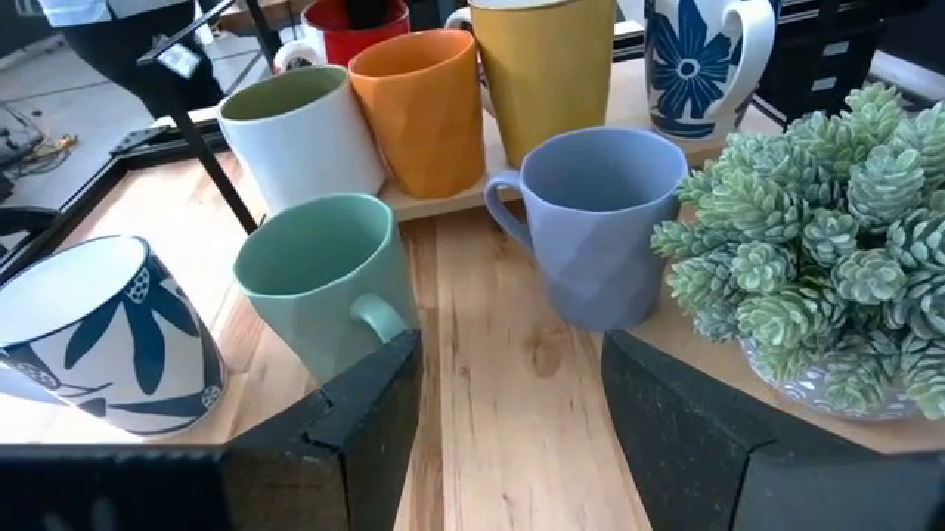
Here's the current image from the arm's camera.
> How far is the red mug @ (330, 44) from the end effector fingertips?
around 357 mm
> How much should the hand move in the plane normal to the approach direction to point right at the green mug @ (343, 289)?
left 74 mm; down 32 mm
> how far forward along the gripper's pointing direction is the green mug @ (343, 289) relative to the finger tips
around 116 mm
